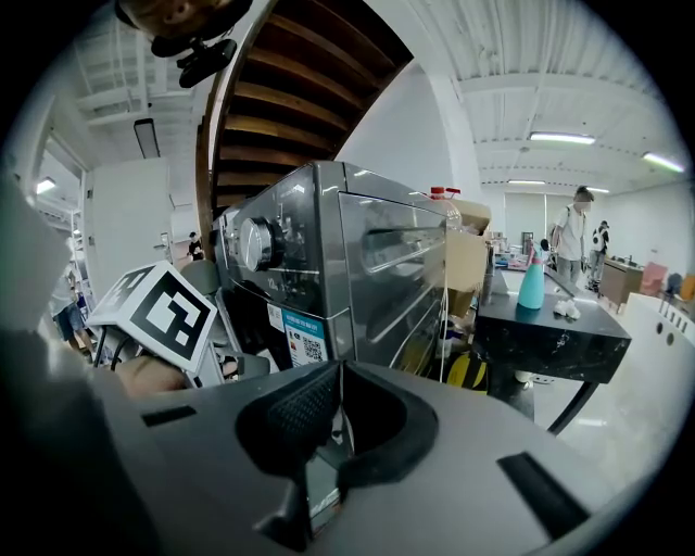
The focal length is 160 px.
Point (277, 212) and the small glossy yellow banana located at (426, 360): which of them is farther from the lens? I can't answer that: there isn't a small glossy yellow banana in the photo.
Locate the machine and estimate the distance from the camera (cm). (326, 261), 12.9 cm
Point (478, 244) further away than point (326, 189)? Yes
